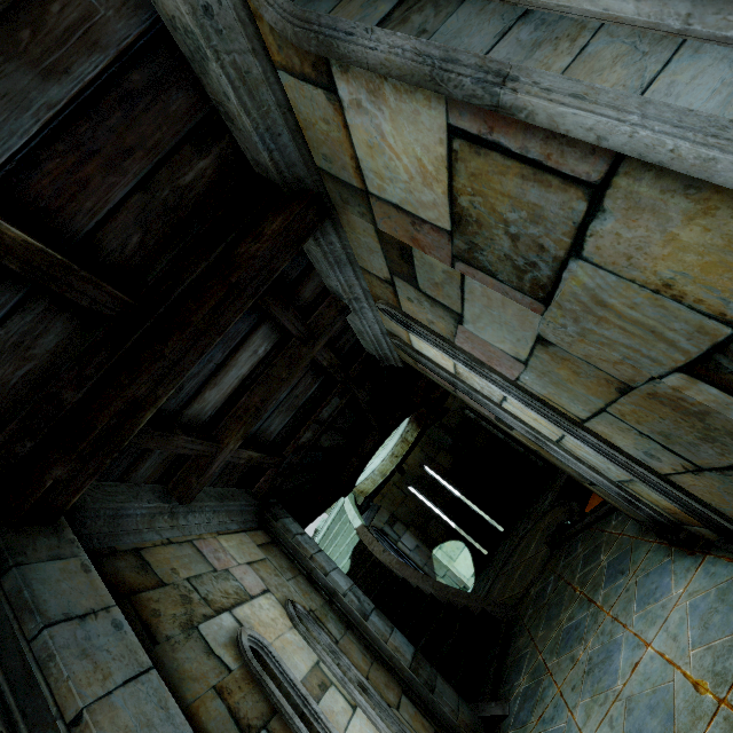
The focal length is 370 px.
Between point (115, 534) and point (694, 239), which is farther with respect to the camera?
point (115, 534)

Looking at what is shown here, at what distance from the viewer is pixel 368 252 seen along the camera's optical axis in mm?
3094

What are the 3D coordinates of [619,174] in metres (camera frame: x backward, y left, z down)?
(-1.17, -0.81, -0.61)

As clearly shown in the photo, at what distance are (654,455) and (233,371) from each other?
373 cm

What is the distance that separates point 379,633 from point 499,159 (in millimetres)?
5394

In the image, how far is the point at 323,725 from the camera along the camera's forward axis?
296cm

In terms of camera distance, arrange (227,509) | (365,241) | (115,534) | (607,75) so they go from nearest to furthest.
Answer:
1. (607,75)
2. (365,241)
3. (115,534)
4. (227,509)

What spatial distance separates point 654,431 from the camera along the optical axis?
91.7 inches

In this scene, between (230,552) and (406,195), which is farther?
(230,552)

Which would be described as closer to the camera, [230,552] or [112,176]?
[112,176]

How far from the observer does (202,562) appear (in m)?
3.69

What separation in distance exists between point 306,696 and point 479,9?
4.45 meters

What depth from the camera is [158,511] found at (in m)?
3.69

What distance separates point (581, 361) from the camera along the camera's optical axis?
2.24 m

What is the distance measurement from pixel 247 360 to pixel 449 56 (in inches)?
129

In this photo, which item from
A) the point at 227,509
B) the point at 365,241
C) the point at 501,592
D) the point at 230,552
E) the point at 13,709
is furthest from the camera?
the point at 501,592

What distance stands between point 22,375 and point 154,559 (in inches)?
75.7

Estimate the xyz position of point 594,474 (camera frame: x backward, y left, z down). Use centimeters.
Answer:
(-374, -233, 110)

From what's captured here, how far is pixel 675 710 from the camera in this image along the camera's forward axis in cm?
250

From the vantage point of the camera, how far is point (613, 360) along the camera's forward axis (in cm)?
201

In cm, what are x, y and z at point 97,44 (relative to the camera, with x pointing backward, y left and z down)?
(-177, 130, -156)

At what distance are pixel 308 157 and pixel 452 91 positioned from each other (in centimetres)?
141

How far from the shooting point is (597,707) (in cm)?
318
